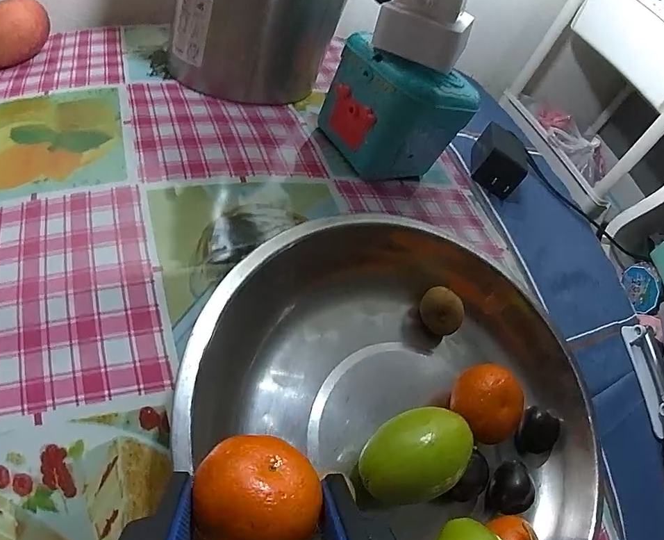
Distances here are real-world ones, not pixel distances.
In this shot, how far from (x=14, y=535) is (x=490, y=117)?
22.64 inches

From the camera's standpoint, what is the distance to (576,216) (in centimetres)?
42.9

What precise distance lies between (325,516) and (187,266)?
5.71 inches

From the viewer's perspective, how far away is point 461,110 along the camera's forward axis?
0.855 feet

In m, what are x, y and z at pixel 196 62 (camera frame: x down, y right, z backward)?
(-0.161, -0.091, -0.283)

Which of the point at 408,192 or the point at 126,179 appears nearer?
the point at 126,179

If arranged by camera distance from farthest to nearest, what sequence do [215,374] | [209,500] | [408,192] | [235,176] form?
[408,192] > [235,176] > [215,374] > [209,500]

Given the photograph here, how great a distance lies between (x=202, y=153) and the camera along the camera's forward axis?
25.5 cm

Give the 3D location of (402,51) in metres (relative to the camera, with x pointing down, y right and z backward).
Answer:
(-0.132, 0.046, -0.230)

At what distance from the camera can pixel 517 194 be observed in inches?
15.11

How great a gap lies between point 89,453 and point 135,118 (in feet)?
0.714

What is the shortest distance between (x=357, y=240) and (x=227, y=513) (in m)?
0.156

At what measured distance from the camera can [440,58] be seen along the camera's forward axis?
0.226 meters

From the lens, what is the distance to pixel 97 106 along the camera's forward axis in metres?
0.254

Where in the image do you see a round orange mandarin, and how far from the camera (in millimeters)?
[256,497], 89 millimeters

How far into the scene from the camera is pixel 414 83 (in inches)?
9.28

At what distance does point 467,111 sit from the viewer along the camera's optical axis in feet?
0.860

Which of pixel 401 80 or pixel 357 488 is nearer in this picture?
pixel 357 488
